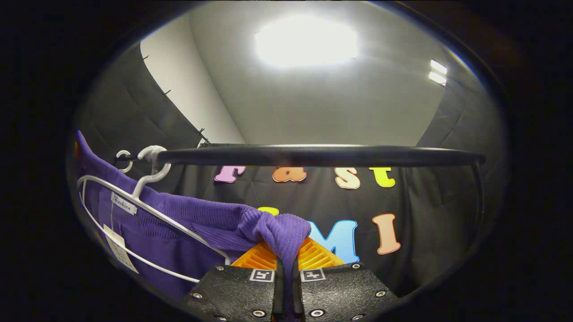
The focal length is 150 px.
What is the true 3D distance from the black rail seen at (313, 155) to the sweater seen at (188, 223)?
about 6.4 inches
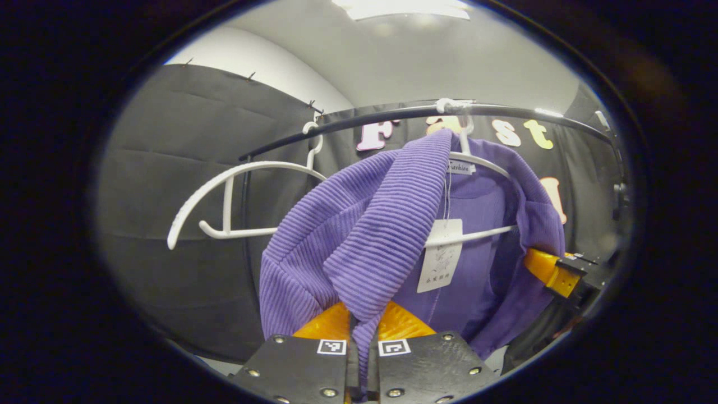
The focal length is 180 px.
What is the true 3D distance from the surface at (268, 118) to the rail seen at (426, 111)?
about 40.1 inches
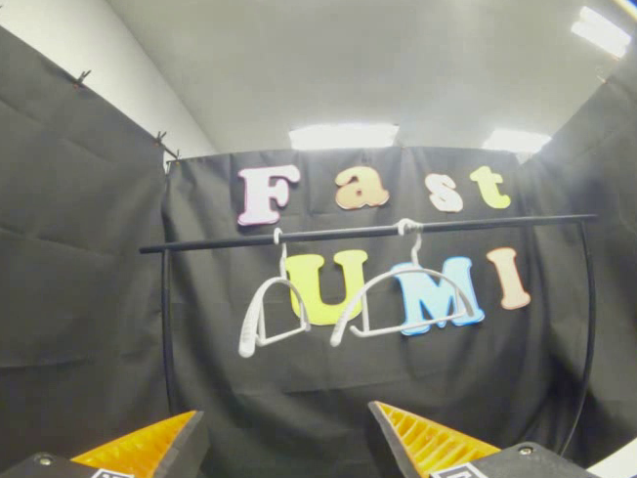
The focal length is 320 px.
What is the true 3D distance from the surface at (254, 87) to the rail seen at (368, 232)?
about 89.7 inches
